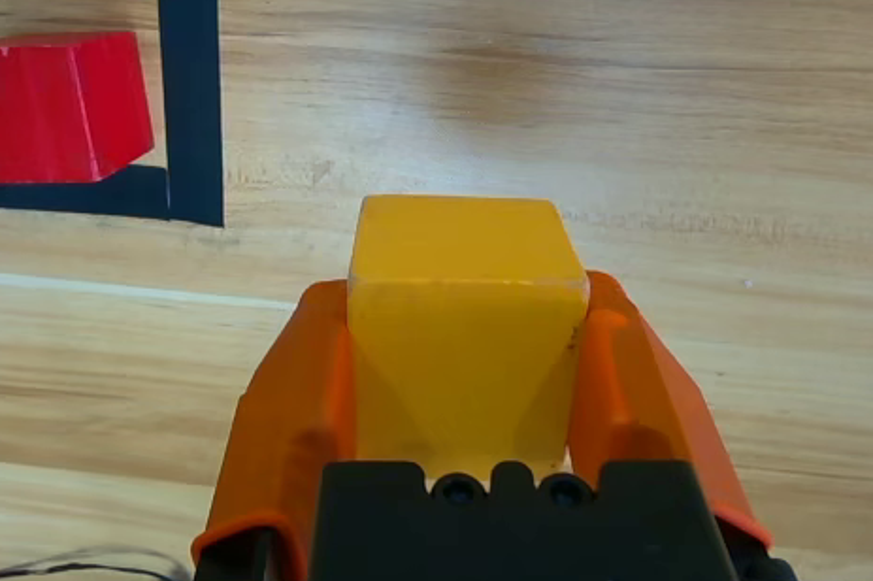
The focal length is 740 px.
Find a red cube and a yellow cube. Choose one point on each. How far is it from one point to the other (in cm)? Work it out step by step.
Red cube: pixel (44, 104), depth ≈ 21.0 cm
Yellow cube: pixel (451, 329), depth ≈ 12.5 cm
Offset across the image ≈ 12.7 cm
Depth offset = 21.0 - 12.5 = 8.5 cm
Total distance = √(offset across the image² + depth offset²) = √(12.7² + 8.5²) = 15.3 cm
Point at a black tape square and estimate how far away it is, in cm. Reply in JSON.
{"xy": [193, 55], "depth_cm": 24.3}
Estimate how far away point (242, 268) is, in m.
0.273
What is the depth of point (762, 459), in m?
0.288
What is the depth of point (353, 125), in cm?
24.8
